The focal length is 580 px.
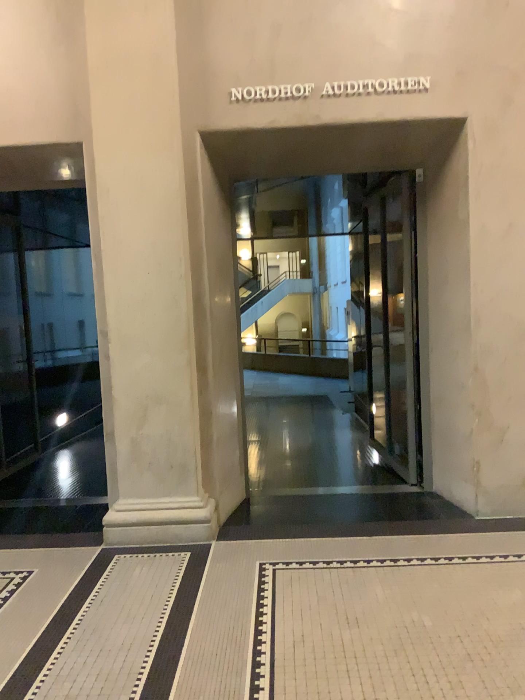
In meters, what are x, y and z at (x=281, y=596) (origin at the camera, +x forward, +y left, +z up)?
(3.00, -0.10, -1.31)

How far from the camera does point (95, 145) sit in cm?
372

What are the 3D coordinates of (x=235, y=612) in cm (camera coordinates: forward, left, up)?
(287, 13, -134)

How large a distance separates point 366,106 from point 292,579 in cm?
296

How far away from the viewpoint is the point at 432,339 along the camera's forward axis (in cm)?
448

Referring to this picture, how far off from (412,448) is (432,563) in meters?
1.53

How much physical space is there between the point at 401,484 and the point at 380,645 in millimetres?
2302

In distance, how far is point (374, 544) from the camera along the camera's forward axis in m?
3.53

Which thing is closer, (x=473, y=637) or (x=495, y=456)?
(x=473, y=637)

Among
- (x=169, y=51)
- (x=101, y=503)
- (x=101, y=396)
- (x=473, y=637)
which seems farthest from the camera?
(x=101, y=503)

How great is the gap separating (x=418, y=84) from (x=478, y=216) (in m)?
0.95

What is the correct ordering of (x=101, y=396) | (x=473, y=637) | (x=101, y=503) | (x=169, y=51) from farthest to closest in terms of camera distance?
1. (x=101, y=503)
2. (x=101, y=396)
3. (x=169, y=51)
4. (x=473, y=637)

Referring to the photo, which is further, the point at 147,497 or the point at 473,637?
the point at 147,497

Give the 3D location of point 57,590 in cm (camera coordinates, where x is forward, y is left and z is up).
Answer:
(318, 112, -136)

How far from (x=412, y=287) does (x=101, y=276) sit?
237 centimetres

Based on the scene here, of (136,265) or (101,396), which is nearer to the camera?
(136,265)

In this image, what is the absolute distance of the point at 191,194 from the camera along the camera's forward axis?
3.89 m

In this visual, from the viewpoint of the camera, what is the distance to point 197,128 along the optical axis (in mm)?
3865

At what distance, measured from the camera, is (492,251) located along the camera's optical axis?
3828mm

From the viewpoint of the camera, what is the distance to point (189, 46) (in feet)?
12.5

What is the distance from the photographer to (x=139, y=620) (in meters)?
2.84

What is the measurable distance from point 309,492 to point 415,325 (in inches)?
62.7

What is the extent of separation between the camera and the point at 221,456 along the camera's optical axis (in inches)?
167
